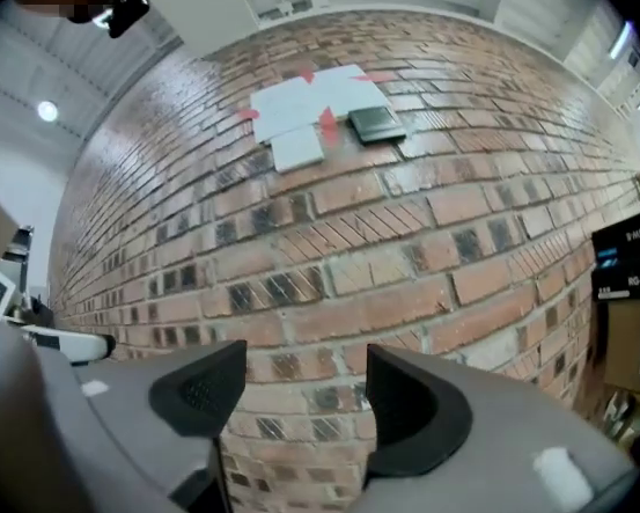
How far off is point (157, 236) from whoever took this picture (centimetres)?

32.4 centimetres, roughly.

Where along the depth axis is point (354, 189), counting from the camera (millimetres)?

It's roughly 268 millimetres from the lens.

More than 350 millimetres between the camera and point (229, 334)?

no

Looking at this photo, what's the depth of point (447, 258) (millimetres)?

It's 232 millimetres away.

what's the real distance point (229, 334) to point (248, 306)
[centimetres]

About 6.3 centimetres, straight-line.

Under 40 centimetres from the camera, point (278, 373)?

yes

